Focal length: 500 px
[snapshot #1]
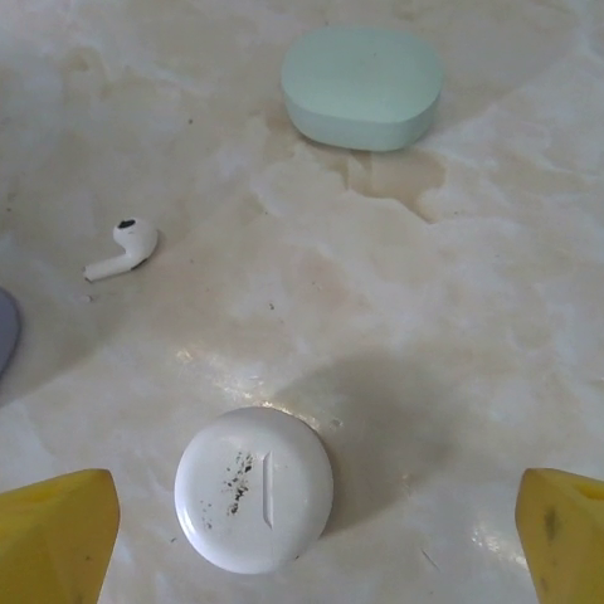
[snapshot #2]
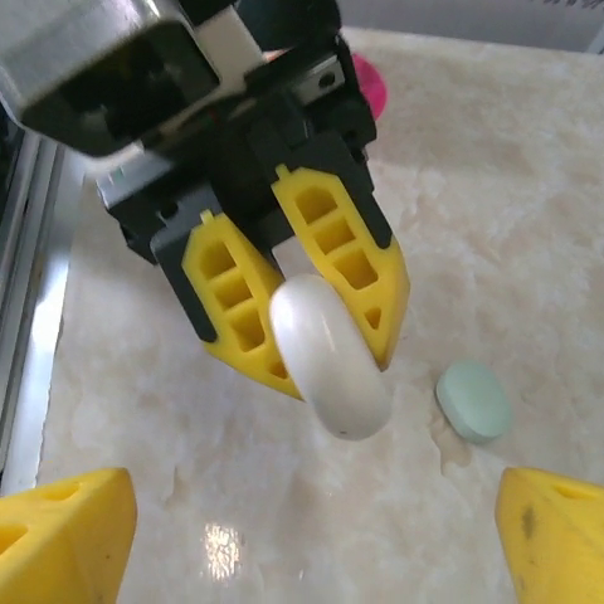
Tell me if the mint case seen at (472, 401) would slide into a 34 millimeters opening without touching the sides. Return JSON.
{"estimate": false}

